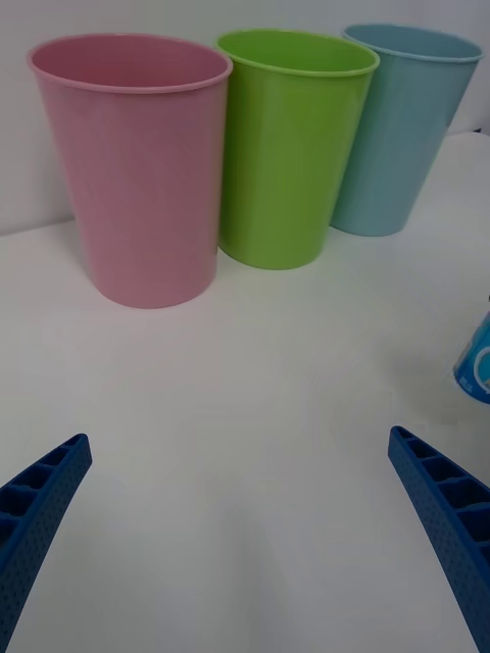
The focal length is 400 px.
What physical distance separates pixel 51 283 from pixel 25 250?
0.075 metres

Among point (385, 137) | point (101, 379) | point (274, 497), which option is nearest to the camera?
point (274, 497)

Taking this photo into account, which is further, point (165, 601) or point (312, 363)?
point (312, 363)

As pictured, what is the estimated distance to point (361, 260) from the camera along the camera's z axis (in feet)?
1.696

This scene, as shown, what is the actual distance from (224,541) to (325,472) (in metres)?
0.090

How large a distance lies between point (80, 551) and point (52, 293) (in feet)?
0.862

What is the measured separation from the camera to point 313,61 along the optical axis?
46.9 cm

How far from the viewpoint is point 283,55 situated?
0.474 meters

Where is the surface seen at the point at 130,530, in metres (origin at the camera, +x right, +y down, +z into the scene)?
(-0.073, 0.130, 0.258)

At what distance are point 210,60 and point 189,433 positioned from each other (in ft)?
1.101

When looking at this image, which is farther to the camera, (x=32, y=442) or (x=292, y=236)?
(x=292, y=236)

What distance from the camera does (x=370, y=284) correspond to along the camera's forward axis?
48.1 cm

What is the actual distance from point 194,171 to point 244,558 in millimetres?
297

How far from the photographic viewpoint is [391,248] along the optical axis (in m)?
0.543

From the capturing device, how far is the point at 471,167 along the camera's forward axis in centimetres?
75.9

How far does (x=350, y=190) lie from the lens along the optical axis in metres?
0.524

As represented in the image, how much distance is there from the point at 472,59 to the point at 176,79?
0.322 m

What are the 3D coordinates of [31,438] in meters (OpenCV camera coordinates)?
(-0.157, 0.081, 0.295)

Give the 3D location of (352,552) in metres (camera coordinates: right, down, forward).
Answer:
(0.072, 0.148, 0.263)

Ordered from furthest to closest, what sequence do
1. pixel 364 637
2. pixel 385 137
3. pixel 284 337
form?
pixel 385 137
pixel 284 337
pixel 364 637

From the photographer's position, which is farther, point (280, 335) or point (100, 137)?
point (280, 335)

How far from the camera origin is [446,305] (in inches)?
18.22

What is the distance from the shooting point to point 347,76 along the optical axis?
1.172 feet
